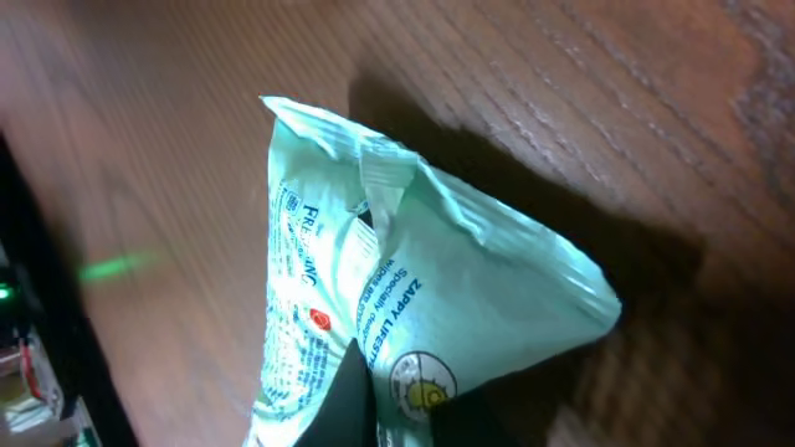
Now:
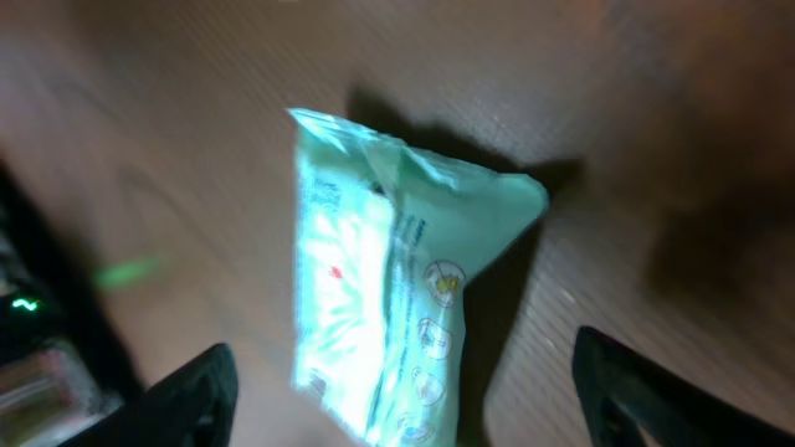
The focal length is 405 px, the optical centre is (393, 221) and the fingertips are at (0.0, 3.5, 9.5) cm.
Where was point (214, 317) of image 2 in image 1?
[186, 337]
